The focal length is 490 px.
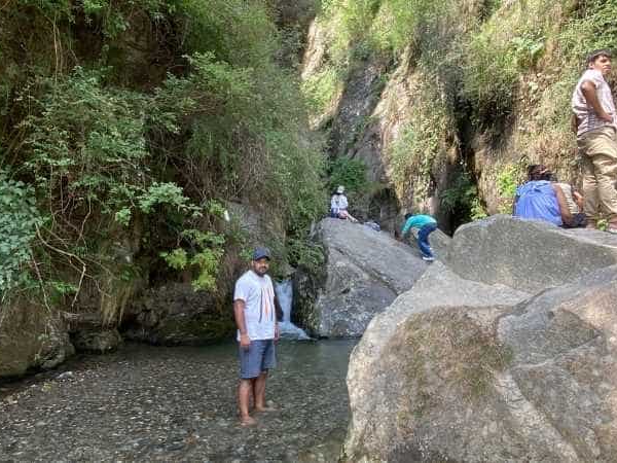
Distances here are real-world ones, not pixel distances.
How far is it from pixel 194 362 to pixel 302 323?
9.00 ft

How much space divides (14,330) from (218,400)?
8.12 ft

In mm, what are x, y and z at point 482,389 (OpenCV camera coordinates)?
(1061, 961, 3021)

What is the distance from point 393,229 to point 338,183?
235cm

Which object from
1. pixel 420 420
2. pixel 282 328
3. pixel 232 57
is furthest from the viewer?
pixel 282 328

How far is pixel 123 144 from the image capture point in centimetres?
571

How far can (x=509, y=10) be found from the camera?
1016 cm

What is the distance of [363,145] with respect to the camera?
53.7 feet

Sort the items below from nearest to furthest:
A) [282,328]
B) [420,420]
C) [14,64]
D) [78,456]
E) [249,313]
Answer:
[420,420], [78,456], [249,313], [14,64], [282,328]

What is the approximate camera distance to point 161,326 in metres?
7.84

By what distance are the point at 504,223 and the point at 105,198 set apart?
481 cm

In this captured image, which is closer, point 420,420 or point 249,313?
point 420,420

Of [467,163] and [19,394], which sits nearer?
[19,394]

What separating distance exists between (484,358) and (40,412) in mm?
4306

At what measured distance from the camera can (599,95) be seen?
17.6 ft

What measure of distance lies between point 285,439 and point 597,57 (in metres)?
5.16

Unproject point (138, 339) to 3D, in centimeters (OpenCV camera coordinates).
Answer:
(-268, 169, 775)

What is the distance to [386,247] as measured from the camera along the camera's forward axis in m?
10.6

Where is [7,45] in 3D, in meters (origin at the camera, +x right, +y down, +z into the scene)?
(-3.55, -2.19, 5.80)

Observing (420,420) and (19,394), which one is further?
(19,394)

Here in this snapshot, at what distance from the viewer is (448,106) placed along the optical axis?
12037 millimetres

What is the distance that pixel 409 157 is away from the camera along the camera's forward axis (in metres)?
13.3

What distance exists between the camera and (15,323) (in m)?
5.58
